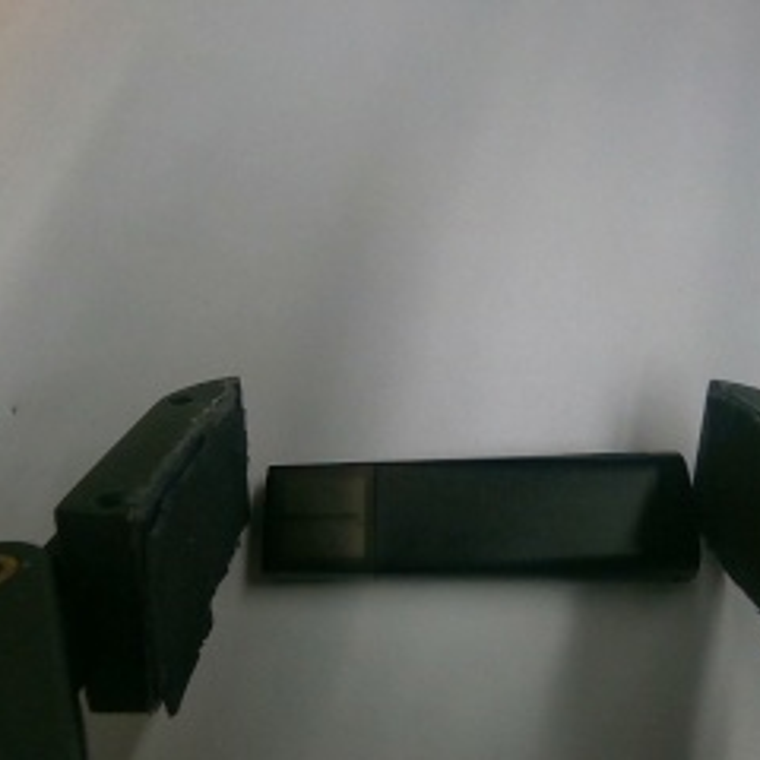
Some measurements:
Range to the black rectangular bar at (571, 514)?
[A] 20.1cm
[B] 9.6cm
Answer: [B]
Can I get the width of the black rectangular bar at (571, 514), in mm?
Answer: 15mm
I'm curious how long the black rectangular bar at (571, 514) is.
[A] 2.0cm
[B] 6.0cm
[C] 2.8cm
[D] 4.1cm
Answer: [B]
